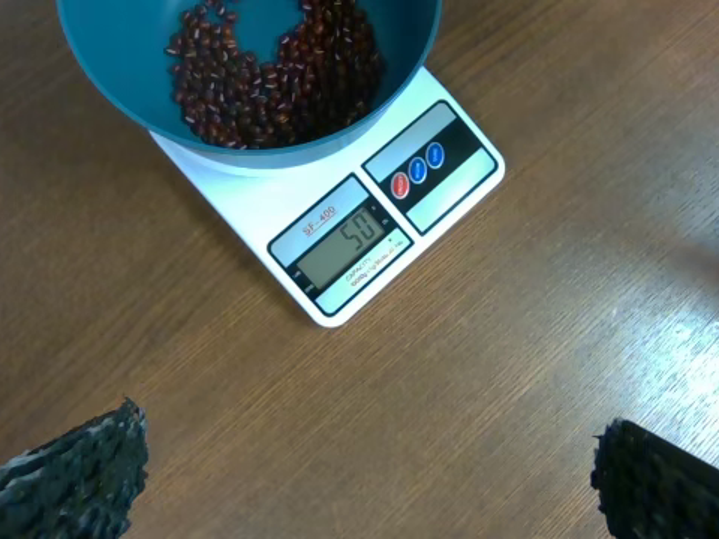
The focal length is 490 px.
(1) What depth does the camera see the spot at (x=367, y=393) at?
A) 0.29 meters B) 0.15 meters
Solution: A
(2) which one closer to camera, the spot at (x=534, y=464) or the spot at (x=560, y=38)?
A) the spot at (x=534, y=464) B) the spot at (x=560, y=38)
Solution: A
(3) Determine whether the spot at (x=583, y=99) is positioned at a distance of less than 0.5 meters from the camera.
A) No B) Yes
Solution: B
(4) the depth at the spot at (x=319, y=343)?
A) 0.30 meters B) 0.18 meters C) 0.81 meters D) 0.49 meters
Solution: A
(5) I need to know if the spot at (x=270, y=283) is closer than 0.6 meters to the camera.
A) No B) Yes
Solution: B
(6) Depth of the spot at (x=276, y=334) from the viewer?
A) 0.30 meters B) 0.14 meters
Solution: A
